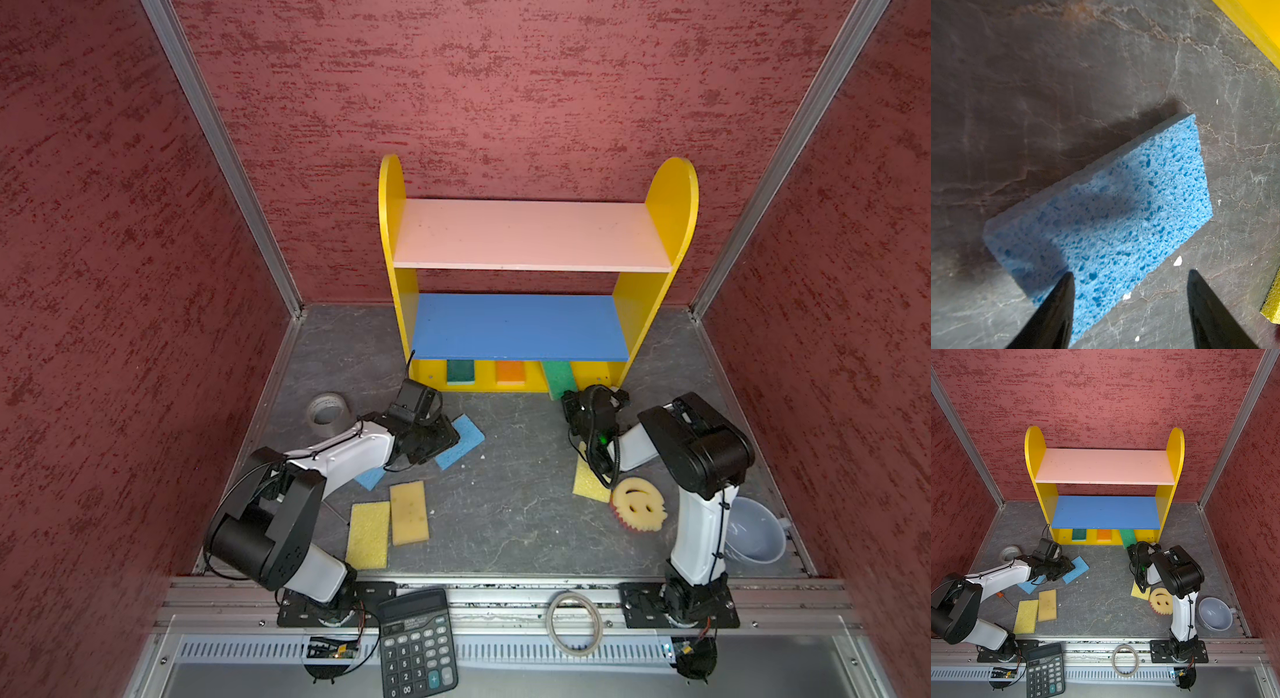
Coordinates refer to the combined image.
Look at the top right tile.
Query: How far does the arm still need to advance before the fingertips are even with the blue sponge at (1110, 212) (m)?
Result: 0.024 m
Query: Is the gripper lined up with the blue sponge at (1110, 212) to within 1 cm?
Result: no
